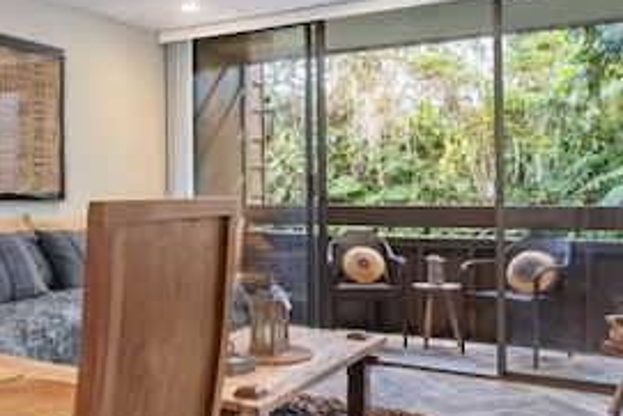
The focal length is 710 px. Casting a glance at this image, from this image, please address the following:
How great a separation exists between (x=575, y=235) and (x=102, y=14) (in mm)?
3563

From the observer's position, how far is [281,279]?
219 inches

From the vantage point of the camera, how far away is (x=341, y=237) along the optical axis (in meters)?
5.49

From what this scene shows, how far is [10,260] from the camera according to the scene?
3.68m

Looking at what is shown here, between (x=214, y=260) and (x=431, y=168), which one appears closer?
(x=214, y=260)

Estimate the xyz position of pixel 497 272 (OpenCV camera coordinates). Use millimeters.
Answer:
(1146, 407, 4863)

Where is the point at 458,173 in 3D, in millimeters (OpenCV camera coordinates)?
(1110, -282, 5912)

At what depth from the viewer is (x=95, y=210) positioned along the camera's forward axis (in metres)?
0.85

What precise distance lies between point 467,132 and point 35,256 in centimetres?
344

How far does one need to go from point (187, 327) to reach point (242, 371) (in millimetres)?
1871

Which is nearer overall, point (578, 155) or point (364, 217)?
point (578, 155)

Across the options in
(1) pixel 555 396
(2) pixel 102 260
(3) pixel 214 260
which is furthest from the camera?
(1) pixel 555 396

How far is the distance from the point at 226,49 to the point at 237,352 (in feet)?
10.5

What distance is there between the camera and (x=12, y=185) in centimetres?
425

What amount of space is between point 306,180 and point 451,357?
1629 mm

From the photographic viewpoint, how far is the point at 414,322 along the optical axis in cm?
590

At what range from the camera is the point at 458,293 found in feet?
18.5

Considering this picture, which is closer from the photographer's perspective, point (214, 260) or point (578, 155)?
point (214, 260)

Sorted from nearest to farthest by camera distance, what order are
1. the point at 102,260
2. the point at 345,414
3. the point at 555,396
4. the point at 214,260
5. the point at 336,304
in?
1. the point at 102,260
2. the point at 214,260
3. the point at 345,414
4. the point at 555,396
5. the point at 336,304

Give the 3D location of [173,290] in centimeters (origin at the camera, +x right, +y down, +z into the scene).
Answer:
(-20, 12, 100)

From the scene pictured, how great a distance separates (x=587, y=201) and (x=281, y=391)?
2.81m

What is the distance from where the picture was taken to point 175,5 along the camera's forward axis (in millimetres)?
4924

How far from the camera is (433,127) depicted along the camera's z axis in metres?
6.00
